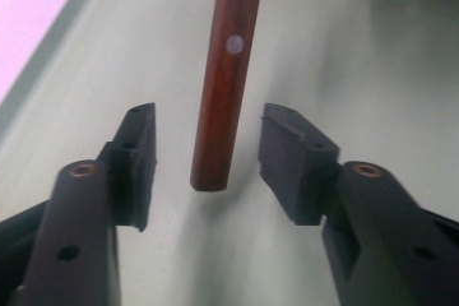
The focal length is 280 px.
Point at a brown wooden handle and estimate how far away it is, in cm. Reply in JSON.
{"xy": [216, 135], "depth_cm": 9.4}
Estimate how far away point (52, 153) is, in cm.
16.3
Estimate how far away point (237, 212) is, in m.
0.132
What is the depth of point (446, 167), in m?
0.123
